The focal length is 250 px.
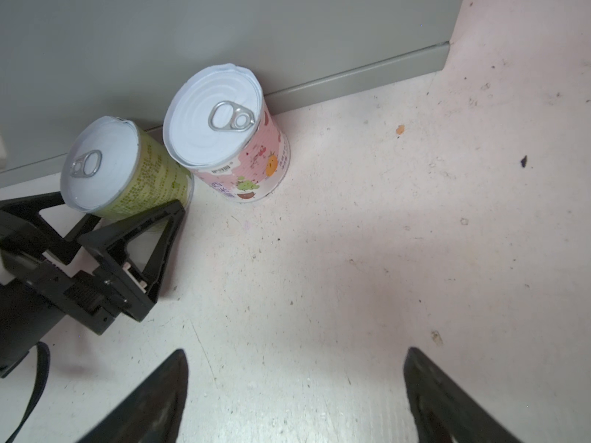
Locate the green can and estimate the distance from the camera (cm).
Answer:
(105,168), 18.1 cm

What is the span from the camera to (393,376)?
0.497ft

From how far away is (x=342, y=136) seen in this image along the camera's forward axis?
20.2 centimetres

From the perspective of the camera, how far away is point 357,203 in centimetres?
18.5

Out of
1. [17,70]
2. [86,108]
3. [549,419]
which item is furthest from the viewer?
[86,108]

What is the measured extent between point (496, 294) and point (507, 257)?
0.073ft

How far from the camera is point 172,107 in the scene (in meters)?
0.176

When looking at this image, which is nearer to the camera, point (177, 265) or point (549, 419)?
point (549, 419)

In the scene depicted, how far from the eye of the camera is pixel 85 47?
16.0 centimetres

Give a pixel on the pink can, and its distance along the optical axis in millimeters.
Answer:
(220,130), 160 millimeters

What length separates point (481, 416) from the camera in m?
0.063

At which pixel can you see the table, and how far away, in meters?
(412, 229), 0.170 meters

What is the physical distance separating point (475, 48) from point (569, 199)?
0.395ft

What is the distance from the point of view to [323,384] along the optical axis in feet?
0.527

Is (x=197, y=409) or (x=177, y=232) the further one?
(x=177, y=232)

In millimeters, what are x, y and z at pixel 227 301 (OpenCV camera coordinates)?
(-53, 58, 193)

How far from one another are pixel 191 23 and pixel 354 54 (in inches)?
4.30

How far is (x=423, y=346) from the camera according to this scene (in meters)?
0.151

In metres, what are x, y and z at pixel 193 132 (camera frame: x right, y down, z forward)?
(-0.069, -0.056, 0.166)

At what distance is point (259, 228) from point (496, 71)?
0.677 feet
